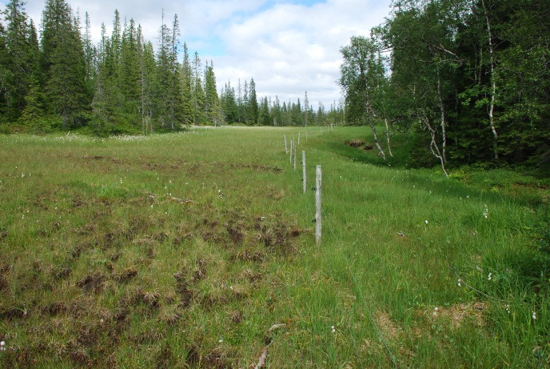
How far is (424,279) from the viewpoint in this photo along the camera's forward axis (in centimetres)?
414

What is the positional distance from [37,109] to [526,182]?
170ft

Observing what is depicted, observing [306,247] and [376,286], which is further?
[306,247]

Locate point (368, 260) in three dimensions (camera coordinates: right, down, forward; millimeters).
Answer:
(1632, 1319, 4801)

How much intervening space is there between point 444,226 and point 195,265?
5.50 m

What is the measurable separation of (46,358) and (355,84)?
28.8 metres

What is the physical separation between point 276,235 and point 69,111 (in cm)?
4406

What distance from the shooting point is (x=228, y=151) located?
72.4 feet

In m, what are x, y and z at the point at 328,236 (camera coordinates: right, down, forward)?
(1.18, 1.14, 6.07)

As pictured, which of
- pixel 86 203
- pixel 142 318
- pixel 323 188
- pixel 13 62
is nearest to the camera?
pixel 142 318

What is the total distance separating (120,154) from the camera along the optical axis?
17.7m

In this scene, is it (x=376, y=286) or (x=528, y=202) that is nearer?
(x=376, y=286)

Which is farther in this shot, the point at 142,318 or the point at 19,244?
the point at 19,244

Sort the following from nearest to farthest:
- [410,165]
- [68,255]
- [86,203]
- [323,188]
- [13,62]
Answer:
[68,255] < [86,203] < [323,188] < [410,165] < [13,62]

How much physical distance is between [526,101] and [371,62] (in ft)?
54.2

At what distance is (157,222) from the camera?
21.4ft

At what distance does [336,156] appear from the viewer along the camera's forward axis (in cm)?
2238

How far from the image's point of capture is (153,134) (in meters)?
39.6

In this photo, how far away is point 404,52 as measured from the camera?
1962cm

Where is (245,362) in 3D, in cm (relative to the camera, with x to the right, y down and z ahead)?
(-30, 178, 277)

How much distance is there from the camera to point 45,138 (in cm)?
2439

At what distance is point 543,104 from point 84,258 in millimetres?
18244

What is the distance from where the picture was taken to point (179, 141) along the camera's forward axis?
29172 millimetres
